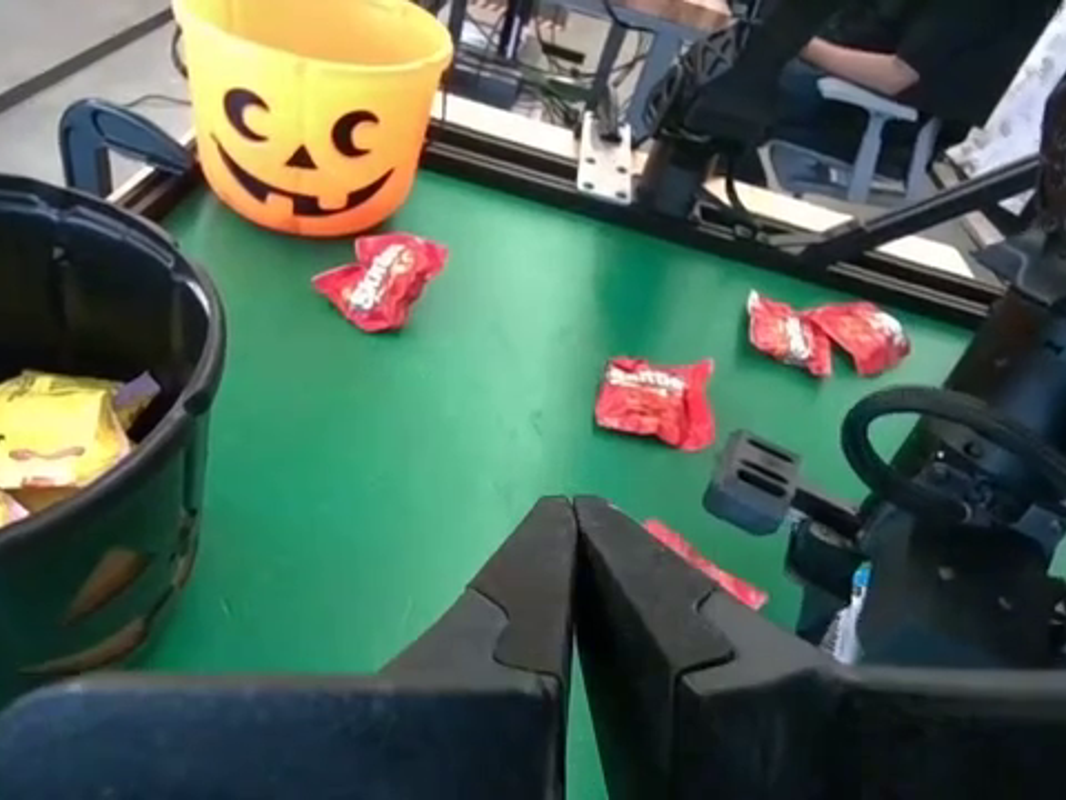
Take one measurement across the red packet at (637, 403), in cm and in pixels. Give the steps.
True size ≈ 7.4 cm
Edge pixels: (596, 402), (709, 405)
Size in pixels = √((709 − 596)² + (405 − 402)²) = 113 px
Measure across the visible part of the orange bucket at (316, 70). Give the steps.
True size ≈ 14.9 cm
Edge pixels: (196, 117), (429, 117)
Size in pixels = 429 − 196 = 233 px
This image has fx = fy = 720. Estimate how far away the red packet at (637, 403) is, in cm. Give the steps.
Depth = focal length × true size / size in pixels = 720 × 7.4 / 113 = 47.2 cm
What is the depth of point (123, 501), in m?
0.19
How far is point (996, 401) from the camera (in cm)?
25.4
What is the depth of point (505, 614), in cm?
6.8
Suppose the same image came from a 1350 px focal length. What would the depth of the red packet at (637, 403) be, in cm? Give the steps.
Depth = focal length × true size / size in pixels = 1350 × 7.4 / 113 = 88.4 cm
